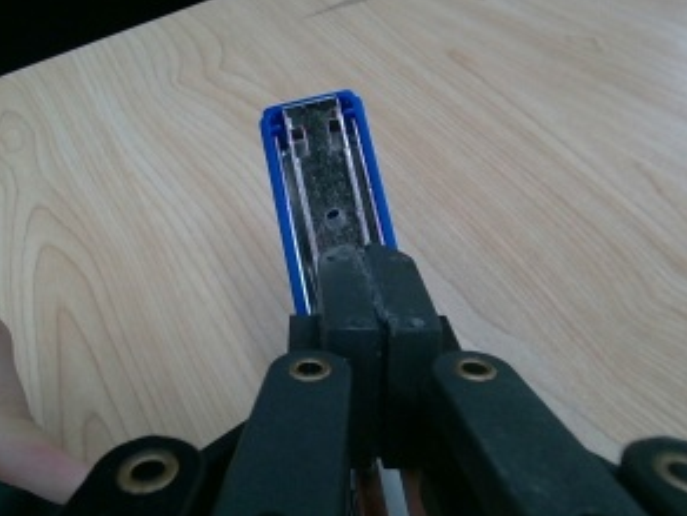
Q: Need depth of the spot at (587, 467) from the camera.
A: Maybe 56 mm.
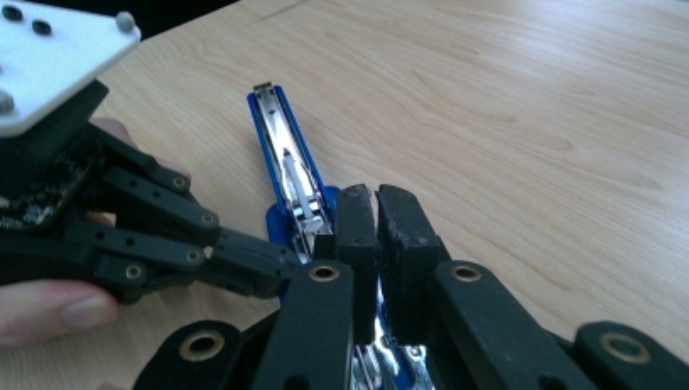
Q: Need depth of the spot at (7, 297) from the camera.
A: Maybe 123 mm.
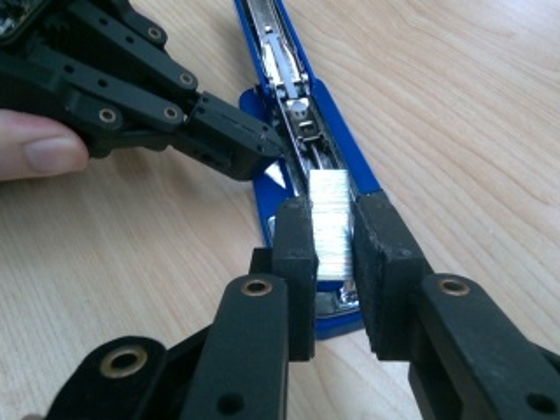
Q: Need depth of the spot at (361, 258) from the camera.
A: Maybe 86 mm.
